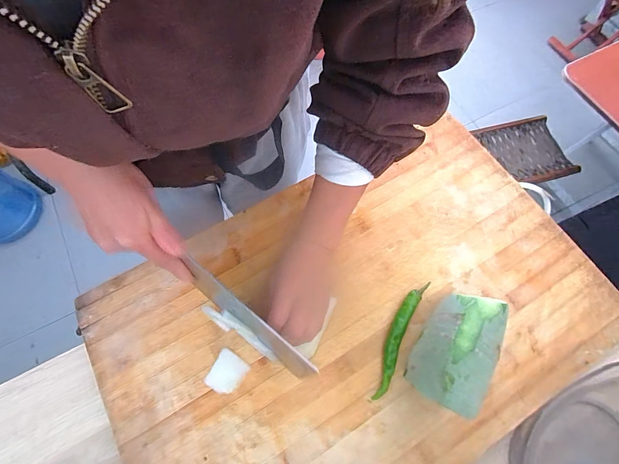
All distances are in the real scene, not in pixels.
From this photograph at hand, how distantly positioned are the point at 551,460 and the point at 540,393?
0.244 ft

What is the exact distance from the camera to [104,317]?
0.345 meters

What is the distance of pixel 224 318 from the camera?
0.307m

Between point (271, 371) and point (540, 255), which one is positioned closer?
point (271, 371)

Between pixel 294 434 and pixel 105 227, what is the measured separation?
10.54 inches

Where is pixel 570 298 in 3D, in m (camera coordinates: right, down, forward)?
(0.312, 0.080, 0.360)

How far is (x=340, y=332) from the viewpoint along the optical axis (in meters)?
0.345

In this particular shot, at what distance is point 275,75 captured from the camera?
16.1 centimetres

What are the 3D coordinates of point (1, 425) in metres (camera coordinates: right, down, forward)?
(-0.335, 0.210, 0.327)

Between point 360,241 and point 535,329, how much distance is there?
223mm

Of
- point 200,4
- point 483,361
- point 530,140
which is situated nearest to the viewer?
point 200,4

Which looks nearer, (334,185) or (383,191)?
(334,185)

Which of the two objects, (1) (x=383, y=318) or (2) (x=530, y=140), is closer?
(1) (x=383, y=318)

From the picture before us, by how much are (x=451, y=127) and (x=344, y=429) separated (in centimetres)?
41.7

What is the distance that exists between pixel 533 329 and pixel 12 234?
1.537 metres

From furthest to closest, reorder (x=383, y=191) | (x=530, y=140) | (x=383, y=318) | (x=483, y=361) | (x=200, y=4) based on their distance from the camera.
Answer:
(x=530, y=140)
(x=383, y=191)
(x=383, y=318)
(x=483, y=361)
(x=200, y=4)

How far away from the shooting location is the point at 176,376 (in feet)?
1.070

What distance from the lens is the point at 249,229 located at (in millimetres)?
388

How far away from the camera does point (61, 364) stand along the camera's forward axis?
342 millimetres

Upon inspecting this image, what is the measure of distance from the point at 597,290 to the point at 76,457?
613mm

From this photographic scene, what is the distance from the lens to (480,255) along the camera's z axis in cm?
37.9

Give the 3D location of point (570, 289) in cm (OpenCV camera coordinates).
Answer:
(31.3, 6.8, 36.0)

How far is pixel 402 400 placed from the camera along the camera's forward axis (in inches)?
12.57
